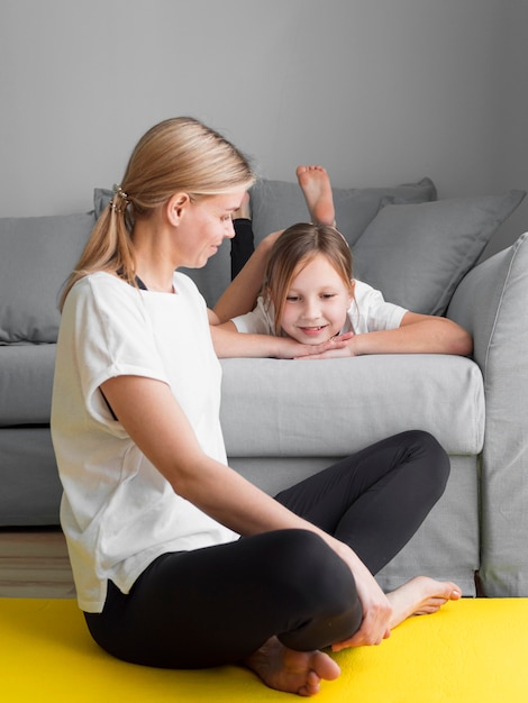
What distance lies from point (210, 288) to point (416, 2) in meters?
1.28

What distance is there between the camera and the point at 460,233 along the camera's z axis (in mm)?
2588

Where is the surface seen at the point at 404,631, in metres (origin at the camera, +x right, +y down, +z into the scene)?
(0.23, 0.46, 1.55)

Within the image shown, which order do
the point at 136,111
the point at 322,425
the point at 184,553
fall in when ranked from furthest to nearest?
1. the point at 136,111
2. the point at 322,425
3. the point at 184,553

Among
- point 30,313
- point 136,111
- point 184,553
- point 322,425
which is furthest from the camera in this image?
point 136,111

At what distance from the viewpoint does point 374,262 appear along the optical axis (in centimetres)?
260

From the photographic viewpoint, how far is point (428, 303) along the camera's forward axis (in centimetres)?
249

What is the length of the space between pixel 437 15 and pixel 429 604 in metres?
2.34

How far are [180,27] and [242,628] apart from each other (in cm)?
269

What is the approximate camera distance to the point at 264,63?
3.41 metres

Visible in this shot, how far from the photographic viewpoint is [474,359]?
1.91 m

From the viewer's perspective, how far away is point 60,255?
3.10m

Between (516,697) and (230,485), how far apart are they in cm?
50

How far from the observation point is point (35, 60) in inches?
139

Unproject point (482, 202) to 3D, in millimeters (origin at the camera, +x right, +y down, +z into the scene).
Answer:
(617, -420, 2654)

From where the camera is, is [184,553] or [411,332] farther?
[411,332]

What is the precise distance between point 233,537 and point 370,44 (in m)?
2.33

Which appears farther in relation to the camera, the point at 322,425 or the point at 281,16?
the point at 281,16

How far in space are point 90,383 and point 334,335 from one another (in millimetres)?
841

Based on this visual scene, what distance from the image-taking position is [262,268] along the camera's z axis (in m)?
2.15

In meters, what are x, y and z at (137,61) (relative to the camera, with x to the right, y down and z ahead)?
(-0.47, -1.07, 3.46)

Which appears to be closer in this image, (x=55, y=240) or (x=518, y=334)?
(x=518, y=334)

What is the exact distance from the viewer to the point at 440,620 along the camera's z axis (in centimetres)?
160
